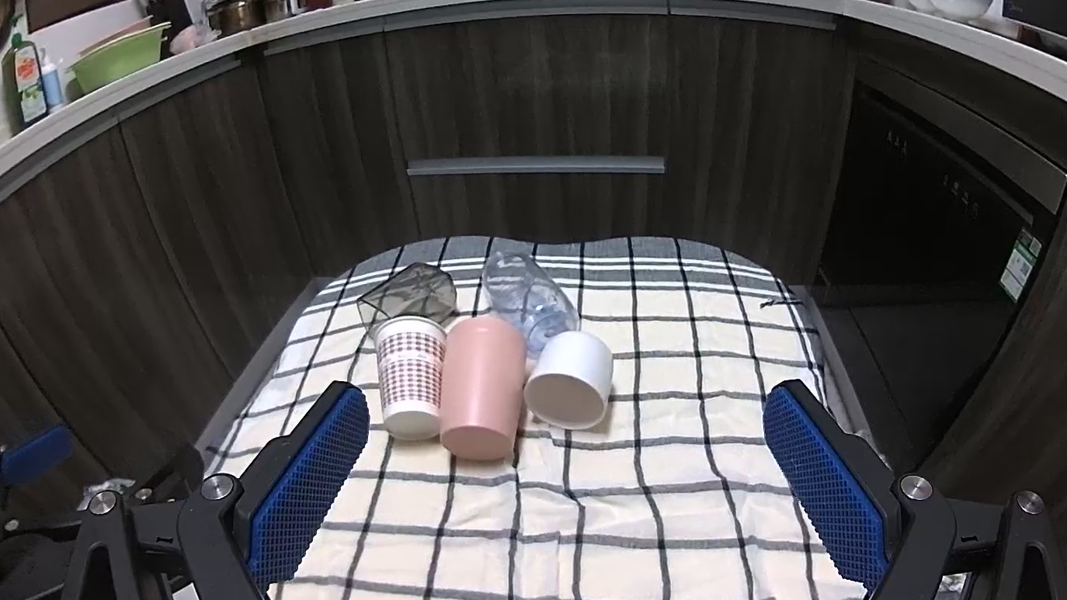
Could you estimate how far the checked cloth is from the camera? Reply in plain English. Answer: Its depth is about 27.8 cm.
Could you estimate how far the pink cup seen at (482, 371) is from the camera? Reply in plain English. Answer: Its depth is about 37.3 cm.
Could you estimate how far the white cup seen at (568, 385) is from the camera? Reply in plain English. Answer: Its depth is about 36.4 cm.
To pick up the white cup seen at (568, 385), how wide is it across? Reply in plain English. Answer: I'd estimate 6.2 cm.
Please work out how wide the pink cup seen at (482, 371) is. Reply in plain English. Answer: Probably around 6.5 cm.
